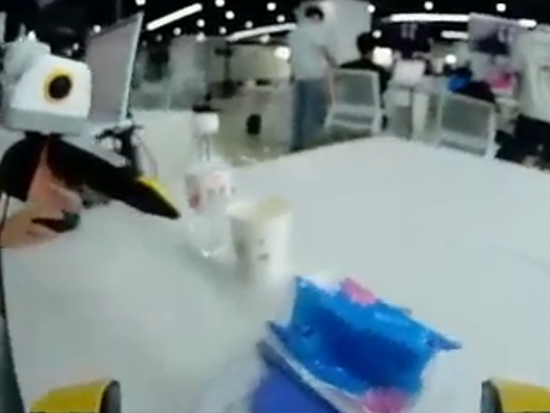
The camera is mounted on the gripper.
(1) Would 'it's to the right of the cup' be a correct hint for locating the mouse in this photo?
Solution: no
(2) Turn the picture upside down. Is the bottle @ [208, 182] now to the right or left of the mouse?
Solution: left
